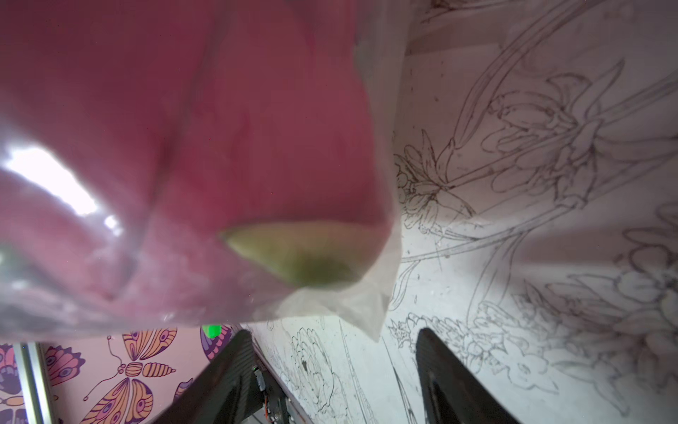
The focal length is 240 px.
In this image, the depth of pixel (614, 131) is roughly 0.07 m.
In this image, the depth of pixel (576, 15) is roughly 0.08 m.
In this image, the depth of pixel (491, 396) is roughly 0.06 m.
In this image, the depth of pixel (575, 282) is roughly 0.09 m.
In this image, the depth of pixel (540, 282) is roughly 0.09 m.
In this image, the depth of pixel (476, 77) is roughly 0.10 m.
